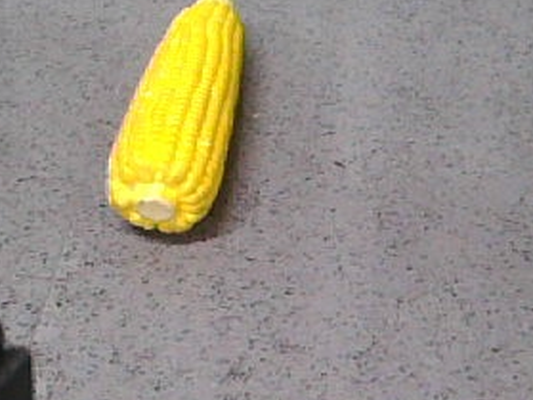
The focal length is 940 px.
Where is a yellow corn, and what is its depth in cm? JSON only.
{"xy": [170, 146], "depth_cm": 40.7}
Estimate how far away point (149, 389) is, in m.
0.36
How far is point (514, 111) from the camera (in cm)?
50.5
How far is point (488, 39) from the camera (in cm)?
56.1
